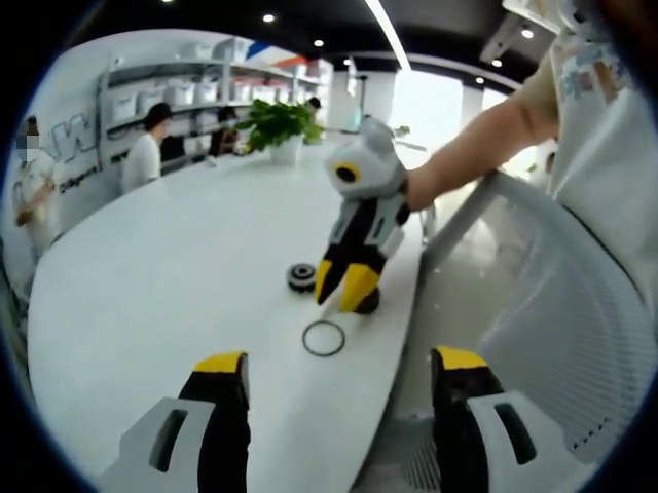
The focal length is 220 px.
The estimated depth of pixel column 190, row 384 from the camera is 2.5 in.
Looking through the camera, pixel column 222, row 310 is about 9.2 in away.
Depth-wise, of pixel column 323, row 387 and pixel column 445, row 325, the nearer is pixel column 323, row 387.
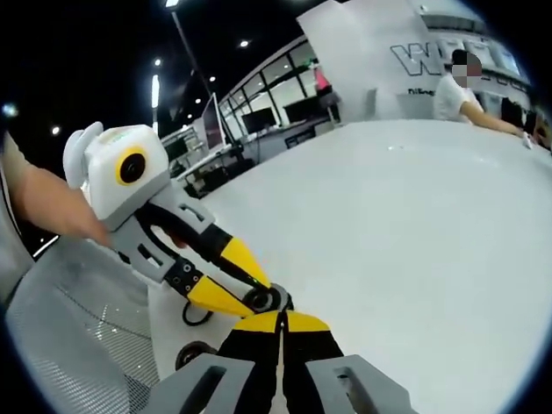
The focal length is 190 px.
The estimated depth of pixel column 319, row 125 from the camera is 81.7 in.
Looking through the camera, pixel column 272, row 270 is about 7.3 in away.
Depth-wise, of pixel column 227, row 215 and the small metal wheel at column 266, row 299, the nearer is the small metal wheel at column 266, row 299.
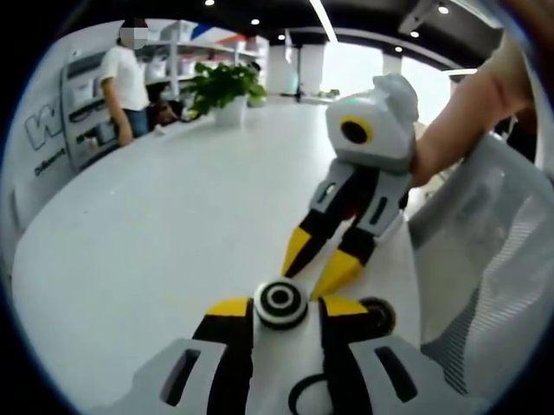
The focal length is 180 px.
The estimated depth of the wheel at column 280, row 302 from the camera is 5.0 in.
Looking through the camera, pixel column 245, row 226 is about 8.7 in away.
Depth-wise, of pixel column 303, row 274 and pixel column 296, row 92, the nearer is pixel column 303, row 274.
